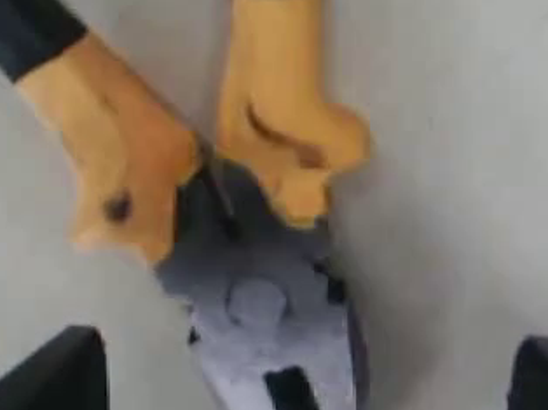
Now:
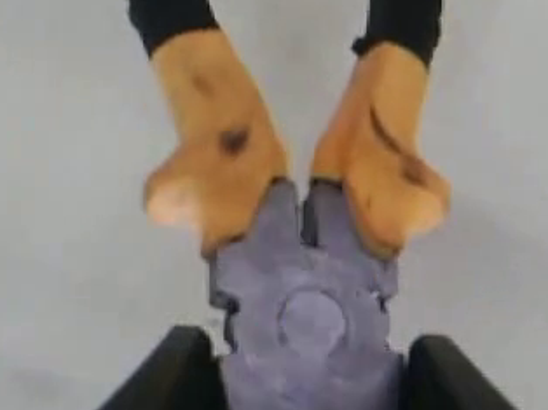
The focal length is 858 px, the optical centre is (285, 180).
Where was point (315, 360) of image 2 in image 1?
moved
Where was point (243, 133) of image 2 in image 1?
moved
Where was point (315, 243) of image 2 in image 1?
moved
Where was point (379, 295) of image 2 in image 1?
moved
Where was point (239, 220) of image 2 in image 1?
moved
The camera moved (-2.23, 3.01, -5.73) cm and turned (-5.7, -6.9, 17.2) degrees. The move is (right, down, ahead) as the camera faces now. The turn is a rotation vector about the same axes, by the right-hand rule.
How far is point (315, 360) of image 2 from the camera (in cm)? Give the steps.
In image 1: it moved, so can't triangulate
Estimated depth ≈ 10.1 cm
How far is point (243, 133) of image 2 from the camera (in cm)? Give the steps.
In image 1: it moved, so can't triangulate
Estimated depth ≈ 10.4 cm
